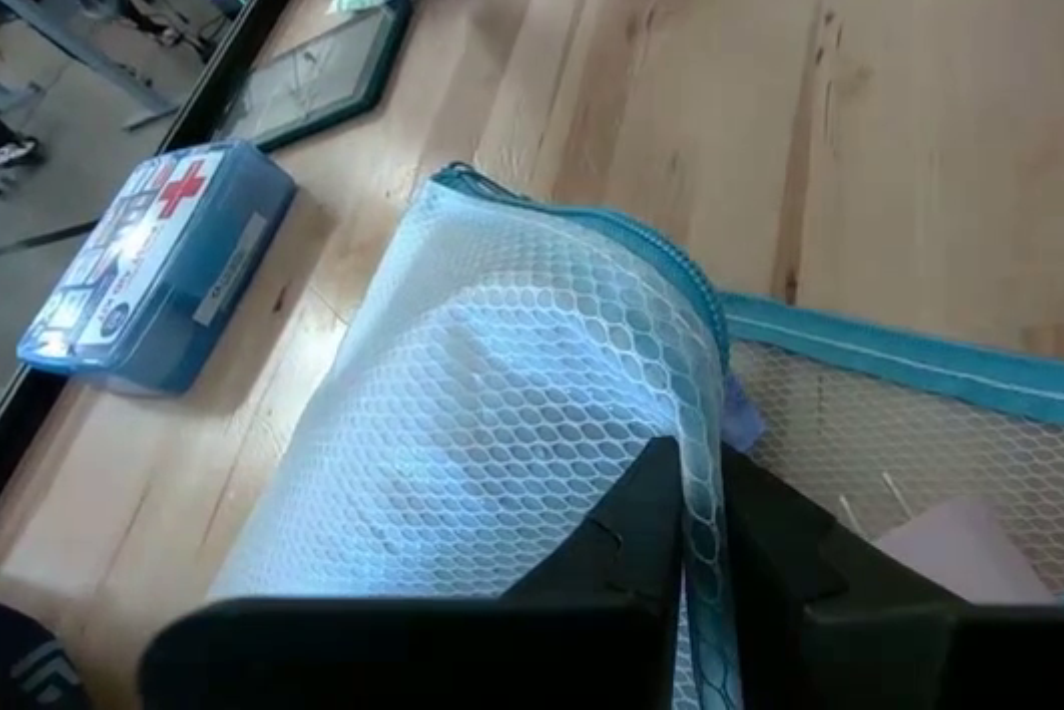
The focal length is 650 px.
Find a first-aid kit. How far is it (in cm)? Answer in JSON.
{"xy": [133, 317], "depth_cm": 34.5}
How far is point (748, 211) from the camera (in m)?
0.246
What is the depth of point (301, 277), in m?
0.367
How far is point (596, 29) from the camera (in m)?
0.351
